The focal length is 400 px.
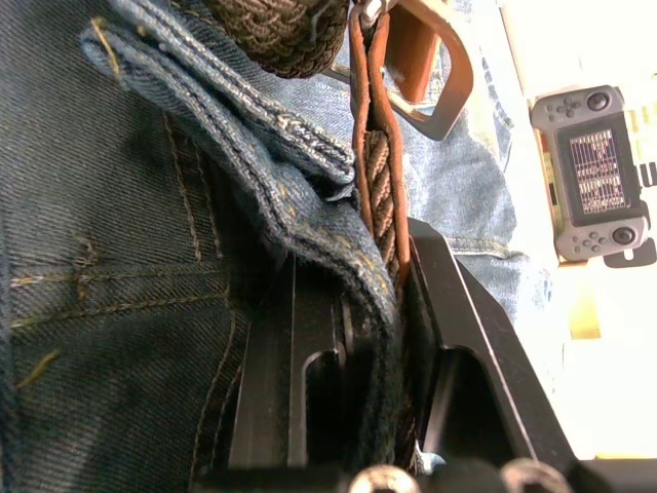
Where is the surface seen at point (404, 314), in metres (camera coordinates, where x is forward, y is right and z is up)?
(0.067, 0.013, -0.012)

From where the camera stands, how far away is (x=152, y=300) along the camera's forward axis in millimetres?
85

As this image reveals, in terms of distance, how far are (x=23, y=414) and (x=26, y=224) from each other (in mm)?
32

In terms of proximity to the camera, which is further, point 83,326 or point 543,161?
point 543,161

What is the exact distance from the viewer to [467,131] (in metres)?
0.271

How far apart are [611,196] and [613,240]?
0.061 meters

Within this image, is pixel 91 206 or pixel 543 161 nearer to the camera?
pixel 91 206

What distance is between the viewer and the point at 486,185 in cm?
27.0

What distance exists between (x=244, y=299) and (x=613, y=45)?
59.1 cm

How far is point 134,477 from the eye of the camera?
0.246ft

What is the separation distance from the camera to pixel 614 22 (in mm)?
475

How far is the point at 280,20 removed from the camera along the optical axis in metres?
0.081

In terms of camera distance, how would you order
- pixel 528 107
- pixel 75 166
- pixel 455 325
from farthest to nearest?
pixel 528 107 > pixel 75 166 > pixel 455 325

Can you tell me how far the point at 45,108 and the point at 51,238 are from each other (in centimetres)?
2.7

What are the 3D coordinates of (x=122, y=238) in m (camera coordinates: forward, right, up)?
(0.085, -0.043, 0.001)

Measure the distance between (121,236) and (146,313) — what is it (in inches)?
0.67

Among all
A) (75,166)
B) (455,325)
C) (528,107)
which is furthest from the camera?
(528,107)

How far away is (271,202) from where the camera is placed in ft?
0.213

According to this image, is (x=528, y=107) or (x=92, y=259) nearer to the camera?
(x=92, y=259)

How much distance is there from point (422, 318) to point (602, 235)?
615mm

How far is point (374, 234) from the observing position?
0.230ft

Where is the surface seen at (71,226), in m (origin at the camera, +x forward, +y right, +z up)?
(0.078, -0.050, 0.004)

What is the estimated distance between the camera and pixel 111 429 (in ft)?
0.243
